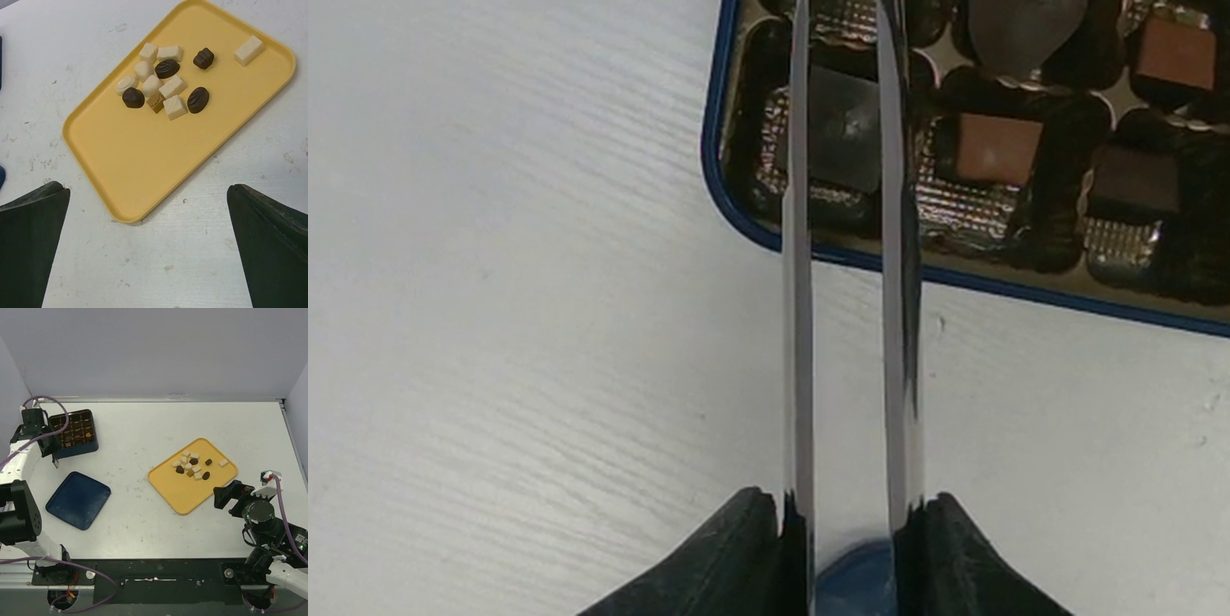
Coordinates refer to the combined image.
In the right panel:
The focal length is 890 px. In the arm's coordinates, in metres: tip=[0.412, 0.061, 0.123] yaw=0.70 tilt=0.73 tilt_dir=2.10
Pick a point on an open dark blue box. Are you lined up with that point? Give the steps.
Open dark blue box: at (1081, 293)
Spot straight below the gripper: (808, 402)
Offset right in the image ≈ 0.062 m
Offset up in the image ≈ 0.033 m
Image right, in the arm's axes = (cos(yaw), sin(yaw)) = (cos(0.70), sin(0.70)) = (0.765, 0.644)
Image up, in the arm's axes = (-sin(yaw), cos(yaw)) = (-0.644, 0.765)
Move = offset right · image right + offset up · image up = 0.062 · (0.765, 0.644) + 0.033 · (-0.644, 0.765) = (0.026, 0.065) m
Goal = tip + move = (0.412, 0.061) + (0.026, 0.065) = (0.438, 0.126) m
Distance to move = √(0.026² + 0.065²) = 0.070 m
Lined up (within 0.02 m)? 0.070 ≥ 0.02, so no
